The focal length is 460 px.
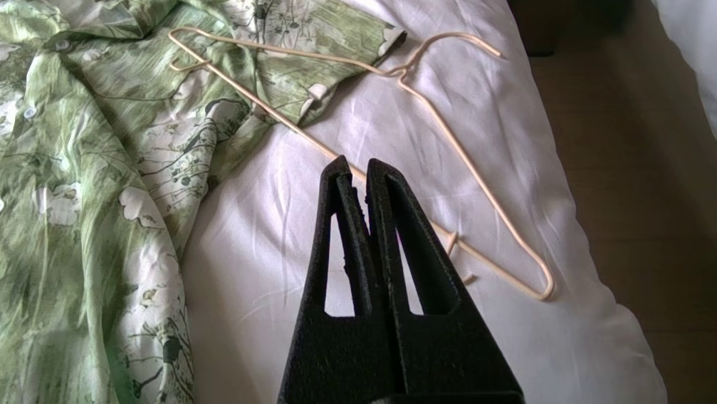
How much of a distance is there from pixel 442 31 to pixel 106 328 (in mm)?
398

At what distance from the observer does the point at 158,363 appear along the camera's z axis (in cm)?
24.4

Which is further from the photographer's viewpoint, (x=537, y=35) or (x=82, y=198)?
(x=537, y=35)

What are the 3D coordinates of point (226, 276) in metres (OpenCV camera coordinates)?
(-0.088, 0.049, 0.298)

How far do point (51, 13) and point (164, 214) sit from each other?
1.028 feet

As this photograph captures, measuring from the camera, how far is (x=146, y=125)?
377 millimetres

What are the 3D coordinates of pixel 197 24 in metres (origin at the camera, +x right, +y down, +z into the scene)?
(-0.171, -0.187, 0.467)

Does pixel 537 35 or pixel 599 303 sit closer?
pixel 599 303

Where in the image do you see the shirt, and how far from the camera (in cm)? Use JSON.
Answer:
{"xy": [43, 167], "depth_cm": 34.3}

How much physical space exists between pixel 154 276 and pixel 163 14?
33.3 centimetres

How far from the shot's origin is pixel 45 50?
41.4 cm

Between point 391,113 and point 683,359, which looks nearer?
point 391,113

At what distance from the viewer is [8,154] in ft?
1.147

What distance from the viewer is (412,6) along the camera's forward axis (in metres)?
0.492

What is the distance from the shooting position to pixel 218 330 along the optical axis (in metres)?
0.278

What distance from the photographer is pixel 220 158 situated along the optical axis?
0.349m

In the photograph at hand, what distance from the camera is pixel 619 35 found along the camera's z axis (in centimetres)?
148.7

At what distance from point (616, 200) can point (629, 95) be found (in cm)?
40.3
